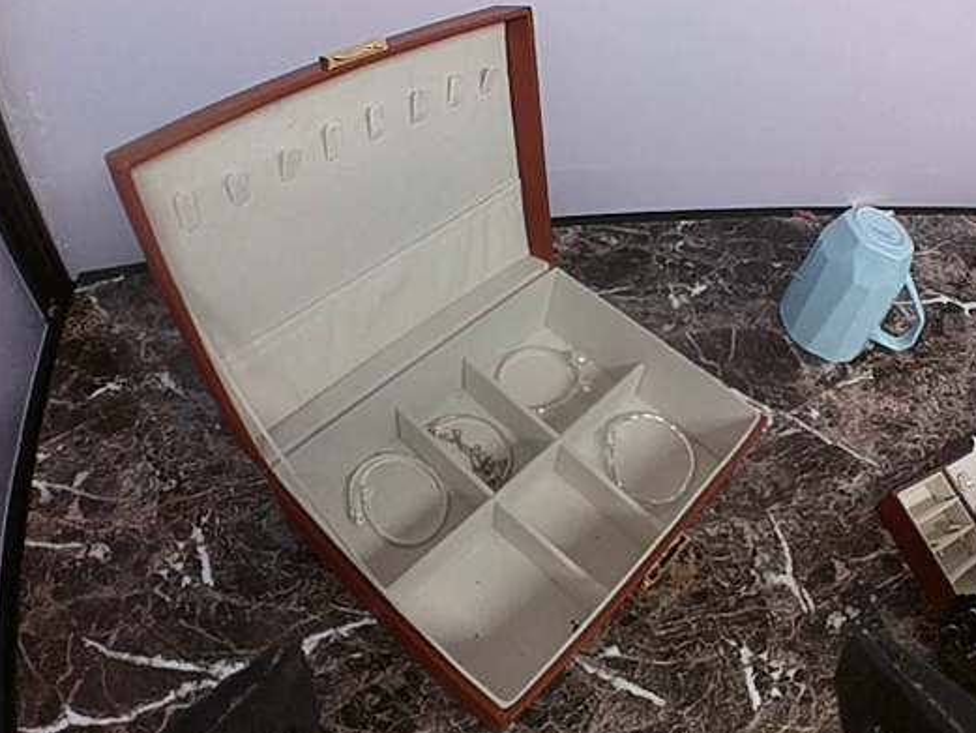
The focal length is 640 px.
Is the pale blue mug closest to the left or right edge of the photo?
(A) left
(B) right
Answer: B
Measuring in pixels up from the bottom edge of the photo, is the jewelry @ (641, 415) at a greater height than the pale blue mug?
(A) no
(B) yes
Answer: A
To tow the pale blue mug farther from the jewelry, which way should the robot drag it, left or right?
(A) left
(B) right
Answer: B
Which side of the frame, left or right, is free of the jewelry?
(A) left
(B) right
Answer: A
